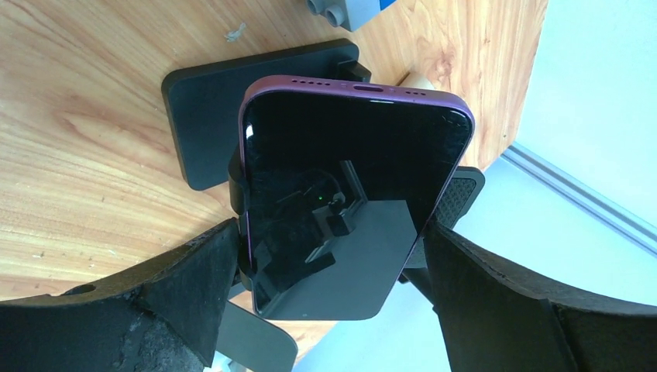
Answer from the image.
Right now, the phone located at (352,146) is 5 cm from the gripper tips.
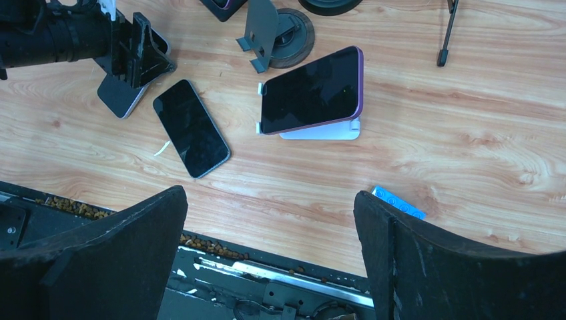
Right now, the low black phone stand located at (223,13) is 39 cm from the gripper tips.
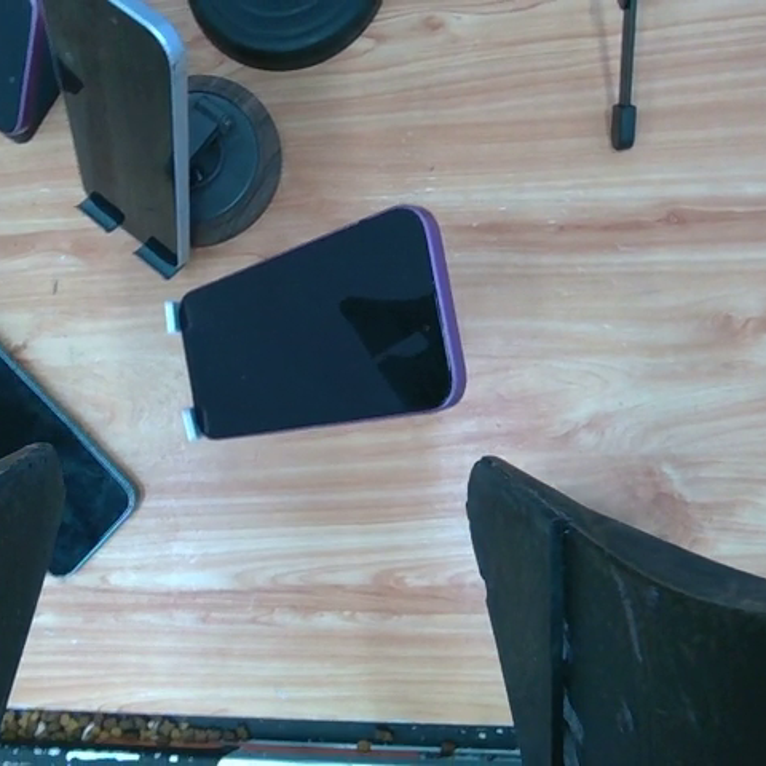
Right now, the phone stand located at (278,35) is 29 cm from the gripper tips.
